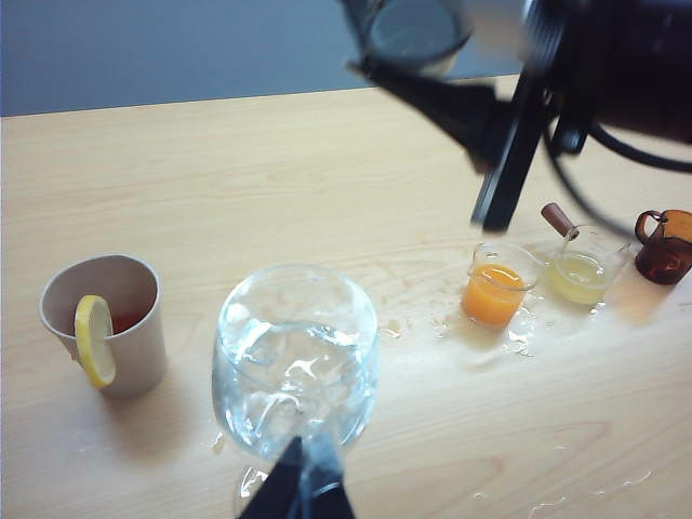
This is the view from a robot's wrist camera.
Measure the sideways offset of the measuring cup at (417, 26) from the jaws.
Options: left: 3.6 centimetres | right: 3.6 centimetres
right: 3.6 centimetres
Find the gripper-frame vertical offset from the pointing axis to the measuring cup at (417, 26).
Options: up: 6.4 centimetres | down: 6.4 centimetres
up: 6.4 centimetres
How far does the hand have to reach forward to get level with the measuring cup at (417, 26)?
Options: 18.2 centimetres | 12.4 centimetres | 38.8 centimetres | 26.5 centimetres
18.2 centimetres
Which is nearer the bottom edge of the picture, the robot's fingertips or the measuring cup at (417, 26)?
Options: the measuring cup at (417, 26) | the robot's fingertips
the robot's fingertips
